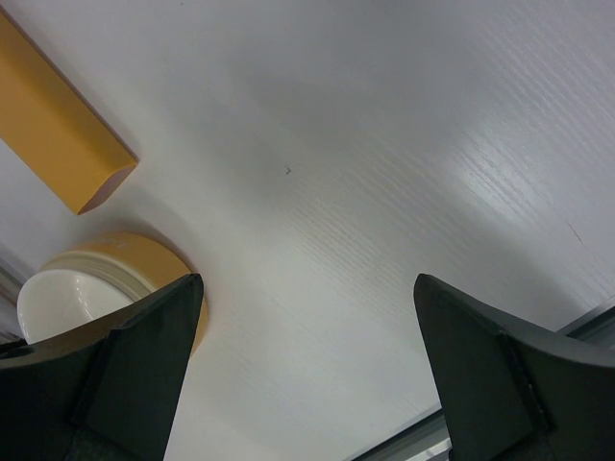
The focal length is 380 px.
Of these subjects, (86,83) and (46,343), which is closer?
(46,343)

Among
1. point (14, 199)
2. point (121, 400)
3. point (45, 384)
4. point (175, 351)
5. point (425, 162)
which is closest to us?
point (45, 384)

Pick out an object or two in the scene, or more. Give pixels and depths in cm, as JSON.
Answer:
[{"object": "orange block", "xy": [54, 128], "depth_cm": 21.7}, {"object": "lunch box", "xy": [89, 286], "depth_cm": 24.6}]

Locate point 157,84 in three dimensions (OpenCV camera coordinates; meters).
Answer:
(-0.091, -0.088, 0.221)

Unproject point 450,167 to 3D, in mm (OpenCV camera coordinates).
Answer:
(75, -36, 203)

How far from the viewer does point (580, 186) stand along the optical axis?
0.632 ft

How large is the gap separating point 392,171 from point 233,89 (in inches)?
3.98

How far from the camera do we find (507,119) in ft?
0.62

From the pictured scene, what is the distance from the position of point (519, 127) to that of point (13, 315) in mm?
415

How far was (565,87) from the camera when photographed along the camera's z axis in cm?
17.8

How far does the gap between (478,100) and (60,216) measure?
0.949 feet

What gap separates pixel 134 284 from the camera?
0.742 feet

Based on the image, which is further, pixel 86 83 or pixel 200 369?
pixel 200 369

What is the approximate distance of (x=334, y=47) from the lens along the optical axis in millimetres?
193

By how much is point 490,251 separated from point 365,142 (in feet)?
0.31

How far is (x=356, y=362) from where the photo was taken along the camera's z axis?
0.27 metres

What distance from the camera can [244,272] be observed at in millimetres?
259

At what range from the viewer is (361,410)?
28.6cm
